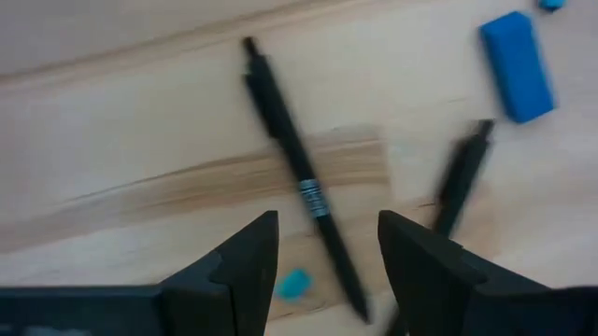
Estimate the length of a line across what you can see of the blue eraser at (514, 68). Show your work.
Physical span ≈ 2.1 cm
Edges: (494, 74), (541, 61)
Span in the image = √((541 - 494)² + (74 - 61)²) = 49 px
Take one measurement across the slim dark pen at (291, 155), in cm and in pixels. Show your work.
Physical span ≈ 14.7 cm
Edges: (243, 41), (360, 317)
Span in the image = √((360 - 243)² + (317 - 41)²) = 300 px
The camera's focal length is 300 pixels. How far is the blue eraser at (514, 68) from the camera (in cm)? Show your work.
Distance = focal length · physical span / span in the image = 300 · 2.1 / 49 = 12.9 cm
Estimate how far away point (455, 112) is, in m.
0.145
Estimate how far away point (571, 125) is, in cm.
15.1
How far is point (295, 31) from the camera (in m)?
0.133
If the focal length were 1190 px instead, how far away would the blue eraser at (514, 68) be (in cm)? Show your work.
Distance = focal length · physical span / span in the image = 1190 · 2.1 / 49 = 51.0 cm
